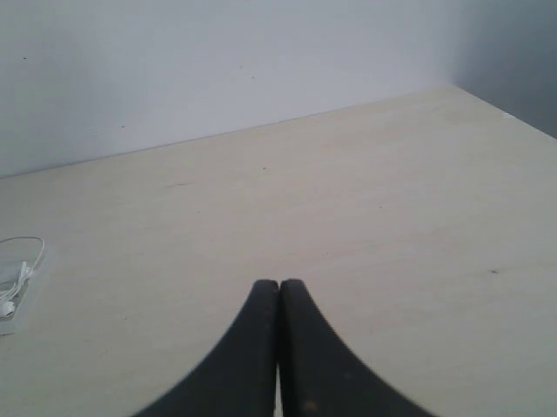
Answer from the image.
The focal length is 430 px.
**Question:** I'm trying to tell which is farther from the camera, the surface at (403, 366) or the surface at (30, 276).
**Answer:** The surface at (30, 276).

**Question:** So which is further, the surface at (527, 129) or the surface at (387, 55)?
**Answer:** The surface at (387, 55).

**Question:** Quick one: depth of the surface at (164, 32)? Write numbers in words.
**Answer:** Sixty centimetres.

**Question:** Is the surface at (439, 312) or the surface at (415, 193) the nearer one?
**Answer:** The surface at (439, 312).

